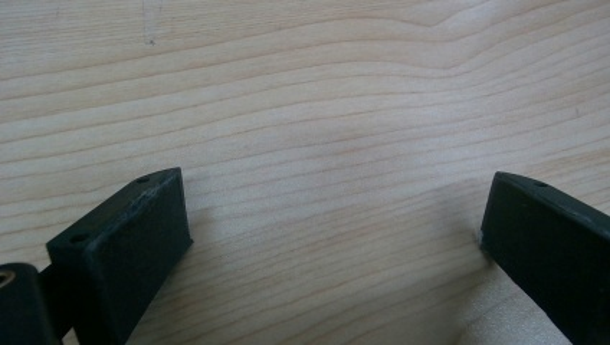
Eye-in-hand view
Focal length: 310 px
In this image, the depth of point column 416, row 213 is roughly 10 centimeters.
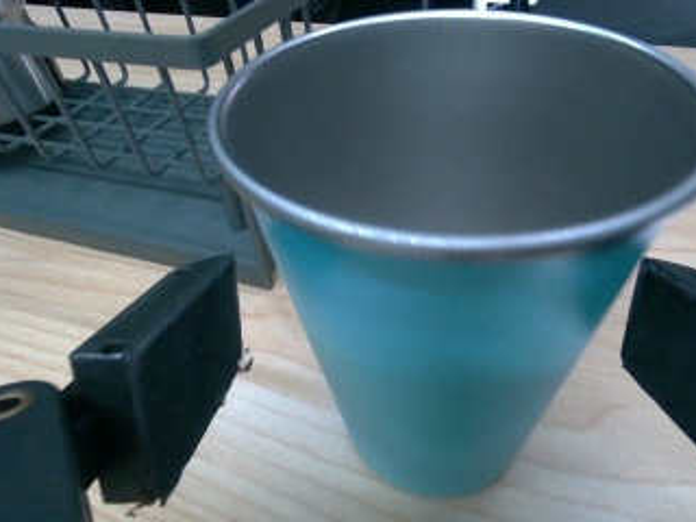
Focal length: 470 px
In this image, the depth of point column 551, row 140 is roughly 12 centimeters.
